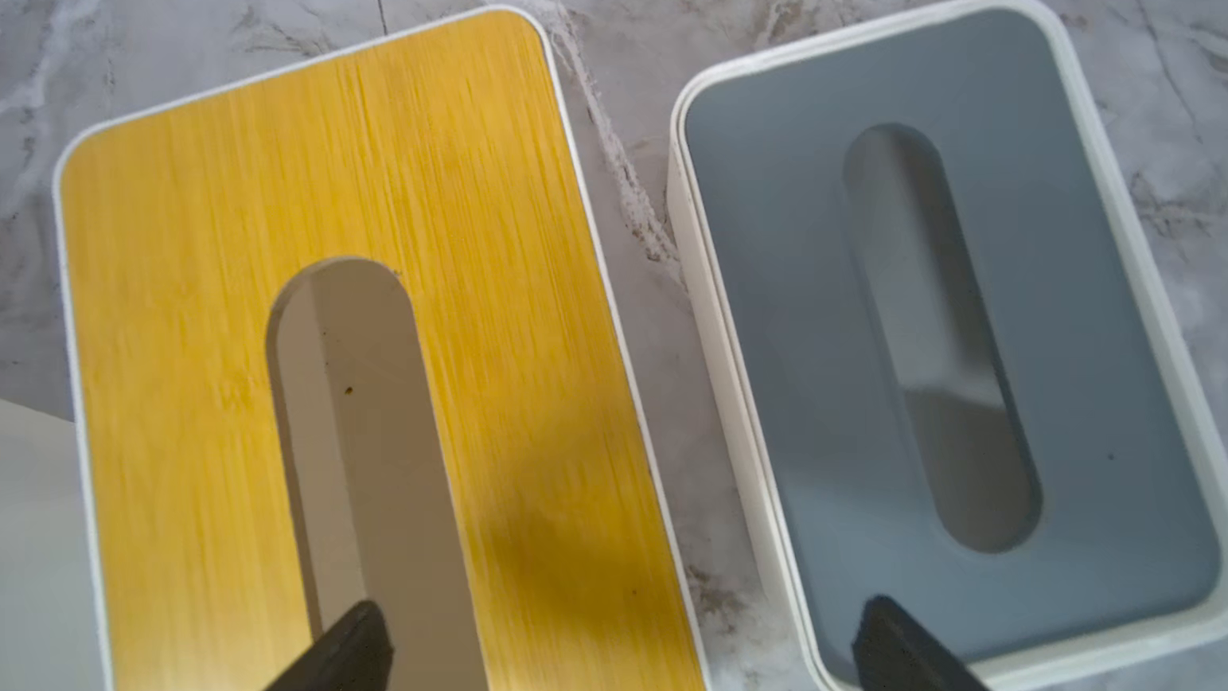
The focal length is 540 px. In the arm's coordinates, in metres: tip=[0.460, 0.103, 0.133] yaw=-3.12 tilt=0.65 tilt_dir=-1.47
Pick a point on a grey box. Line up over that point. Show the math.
Grey box: at (947, 345)
Spot straight below the gripper: (632, 597)
Gap right in the image ≈ 0.088 m
Gap up in the image ≈ 0.056 m
Image right, in the arm's axes = (cos(yaw), sin(yaw)) = (cos(-3.12), sin(-3.12)) = (-1.000, -0.022)
Image up, in the arm's axes = (-sin(yaw), cos(yaw)) = (0.022, -1.000)
Move = gap right × image right + gap up × image up = 0.088 × (-1.000, -0.022) + 0.056 × (0.022, -1.000) = (-0.087, -0.058) m
New position = tip + move = (0.460, 0.103) + (-0.087, -0.058) = (0.373, 0.045) m
Distance to move = √((-0.087)² + (-0.058)²) = 0.105 m
Lined up before moving (within 0.02 m)? 0.105 ≥ 0.02, so no
